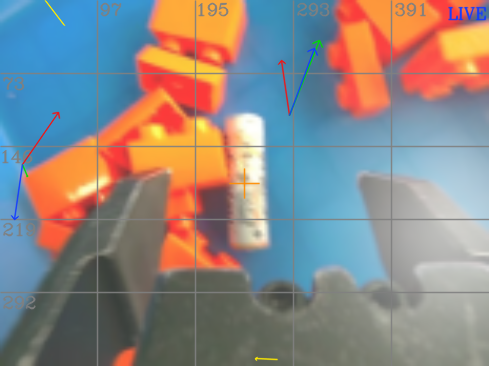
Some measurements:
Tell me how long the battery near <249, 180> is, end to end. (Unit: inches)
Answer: 1.9
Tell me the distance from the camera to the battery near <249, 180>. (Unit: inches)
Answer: 4.8
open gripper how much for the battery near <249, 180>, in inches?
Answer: 0.5
